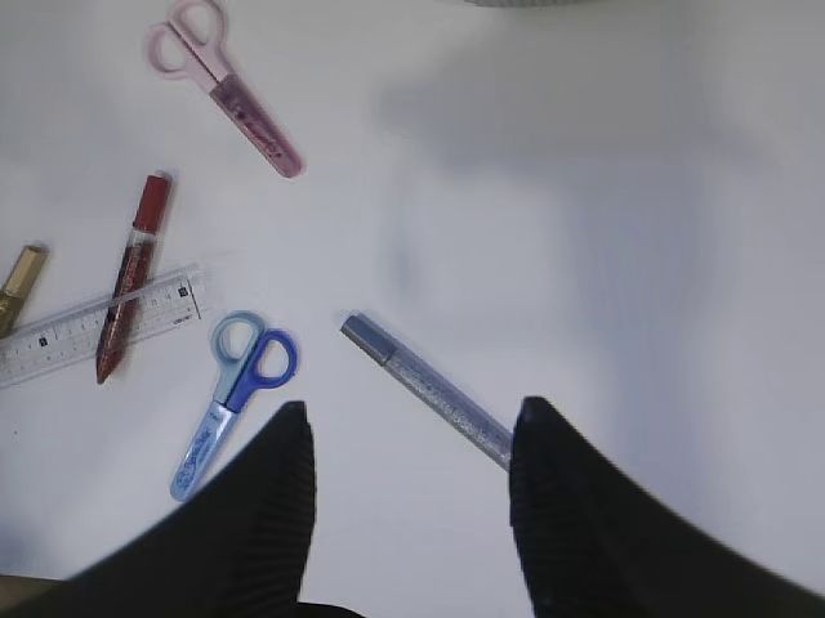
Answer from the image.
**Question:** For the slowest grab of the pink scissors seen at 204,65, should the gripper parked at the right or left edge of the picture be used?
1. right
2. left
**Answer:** 1.

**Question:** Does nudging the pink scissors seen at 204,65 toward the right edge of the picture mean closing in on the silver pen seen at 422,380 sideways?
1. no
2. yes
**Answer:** 2.

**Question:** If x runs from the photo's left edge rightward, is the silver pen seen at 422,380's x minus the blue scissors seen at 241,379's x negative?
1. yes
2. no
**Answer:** 2.

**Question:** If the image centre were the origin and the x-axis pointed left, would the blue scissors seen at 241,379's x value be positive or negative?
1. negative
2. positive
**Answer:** 2.

